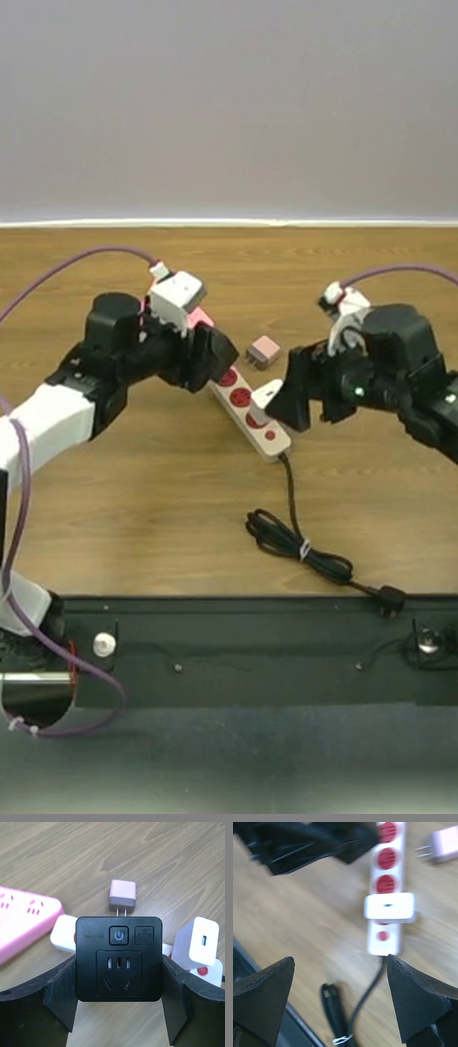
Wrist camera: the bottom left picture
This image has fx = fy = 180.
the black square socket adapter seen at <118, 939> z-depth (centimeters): 12.4
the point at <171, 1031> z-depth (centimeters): 10.0
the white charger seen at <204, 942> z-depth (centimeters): 20.0
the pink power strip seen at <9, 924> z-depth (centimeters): 24.7
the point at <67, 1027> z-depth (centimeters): 11.1
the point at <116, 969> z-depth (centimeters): 12.3
